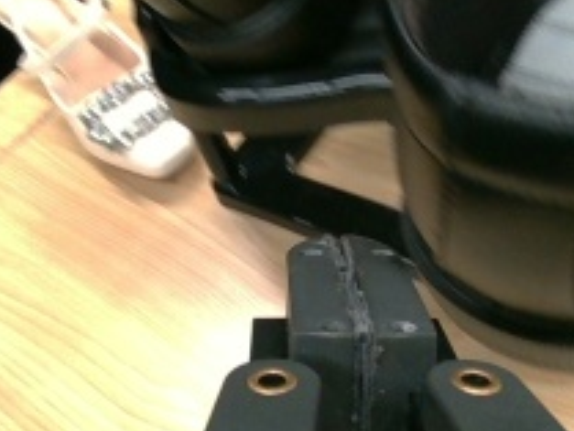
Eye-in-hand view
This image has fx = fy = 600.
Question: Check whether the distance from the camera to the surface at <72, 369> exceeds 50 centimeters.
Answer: No

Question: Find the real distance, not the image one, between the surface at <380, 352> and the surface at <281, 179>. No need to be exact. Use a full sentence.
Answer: The segment joining the surface at <380, 352> and the surface at <281, 179> has a length of 26 centimeters.

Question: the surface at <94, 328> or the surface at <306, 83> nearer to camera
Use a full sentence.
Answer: Checking the surface at <94, 328> against the surface at <306, 83>, the one with less depth is the surface at <306, 83>.

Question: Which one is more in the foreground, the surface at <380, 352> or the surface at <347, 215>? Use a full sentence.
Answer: Of the surface at <347, 215> and the surface at <380, 352>, the one nearer the lens is the surface at <380, 352>.

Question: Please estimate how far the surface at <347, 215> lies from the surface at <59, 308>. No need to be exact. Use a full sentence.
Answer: The 3D distance between the surface at <347, 215> and the surface at <59, 308> comes to 17 centimeters.

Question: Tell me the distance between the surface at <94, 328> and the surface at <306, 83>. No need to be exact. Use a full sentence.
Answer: The actual distance between the surface at <94, 328> and the surface at <306, 83> is close to 18 centimeters.

